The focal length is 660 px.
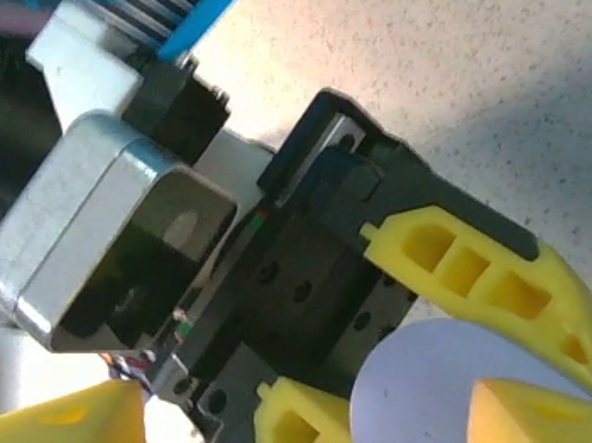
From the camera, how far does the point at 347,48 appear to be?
503mm

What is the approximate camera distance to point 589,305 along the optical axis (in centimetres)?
14.3

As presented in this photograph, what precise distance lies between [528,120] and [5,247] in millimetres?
330

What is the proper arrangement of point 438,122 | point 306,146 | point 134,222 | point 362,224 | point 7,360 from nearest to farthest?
point 134,222 → point 362,224 → point 306,146 → point 438,122 → point 7,360

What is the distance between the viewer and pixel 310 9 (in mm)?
548

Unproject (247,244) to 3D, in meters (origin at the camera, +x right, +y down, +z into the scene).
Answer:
(-0.013, 0.006, 0.175)

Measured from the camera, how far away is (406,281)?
0.152 meters

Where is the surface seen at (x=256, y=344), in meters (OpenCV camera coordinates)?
(-0.011, 0.032, 0.179)

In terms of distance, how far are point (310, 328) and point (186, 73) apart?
8.6cm

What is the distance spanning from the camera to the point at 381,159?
18.3 cm

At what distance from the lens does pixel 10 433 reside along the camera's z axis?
0.250 feet

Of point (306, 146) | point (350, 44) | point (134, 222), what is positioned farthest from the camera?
point (350, 44)

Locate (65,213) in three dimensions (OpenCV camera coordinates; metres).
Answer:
(-0.042, -0.001, 0.119)

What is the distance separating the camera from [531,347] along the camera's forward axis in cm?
13.6

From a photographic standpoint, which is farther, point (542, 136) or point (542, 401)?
point (542, 136)

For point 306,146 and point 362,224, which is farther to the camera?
point 306,146

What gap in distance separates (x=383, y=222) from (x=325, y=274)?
1.27 inches

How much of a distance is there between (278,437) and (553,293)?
6.9cm

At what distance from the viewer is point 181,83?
5.11 inches

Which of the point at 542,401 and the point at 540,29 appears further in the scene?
the point at 540,29

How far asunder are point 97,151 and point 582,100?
0.319 metres

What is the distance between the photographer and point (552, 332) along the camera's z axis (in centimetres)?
14.0

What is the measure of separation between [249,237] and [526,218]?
9.35 inches
